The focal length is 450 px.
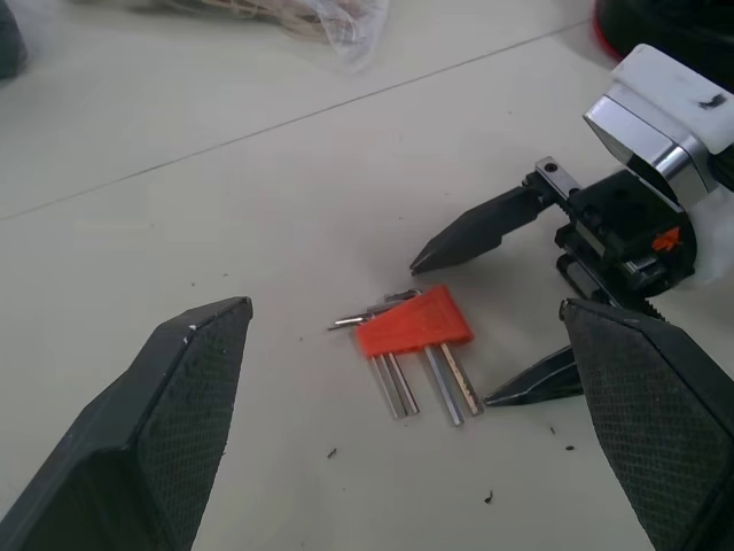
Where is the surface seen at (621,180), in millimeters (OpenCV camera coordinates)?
(106, -41, 188)

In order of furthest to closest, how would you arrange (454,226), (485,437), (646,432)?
(454,226) → (485,437) → (646,432)

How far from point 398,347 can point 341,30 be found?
30.0 cm

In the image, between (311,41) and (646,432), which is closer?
(646,432)

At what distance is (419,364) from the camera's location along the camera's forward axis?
0.646 ft

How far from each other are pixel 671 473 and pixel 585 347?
3.0 cm

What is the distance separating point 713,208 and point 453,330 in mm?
108

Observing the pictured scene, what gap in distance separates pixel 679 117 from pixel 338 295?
0.15 meters

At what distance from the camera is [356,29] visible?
381 mm

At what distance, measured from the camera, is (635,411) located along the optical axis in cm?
7.5

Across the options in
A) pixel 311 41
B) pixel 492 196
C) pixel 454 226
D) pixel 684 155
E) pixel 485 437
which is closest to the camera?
pixel 684 155

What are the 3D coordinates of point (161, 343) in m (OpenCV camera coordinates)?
(-0.032, 0.010, 0.071)

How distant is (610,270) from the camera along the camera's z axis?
19.8 centimetres

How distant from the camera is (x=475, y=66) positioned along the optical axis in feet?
1.24

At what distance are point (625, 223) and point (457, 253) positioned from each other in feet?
0.24

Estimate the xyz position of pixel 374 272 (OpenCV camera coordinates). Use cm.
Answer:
(0.3, -0.3, 22.7)

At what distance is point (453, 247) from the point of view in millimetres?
221

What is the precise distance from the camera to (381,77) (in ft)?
1.15

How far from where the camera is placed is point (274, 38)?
379 mm

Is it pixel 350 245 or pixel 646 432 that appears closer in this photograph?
pixel 646 432

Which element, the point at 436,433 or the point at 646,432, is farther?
the point at 436,433

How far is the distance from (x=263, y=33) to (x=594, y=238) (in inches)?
12.98

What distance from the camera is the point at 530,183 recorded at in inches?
8.44
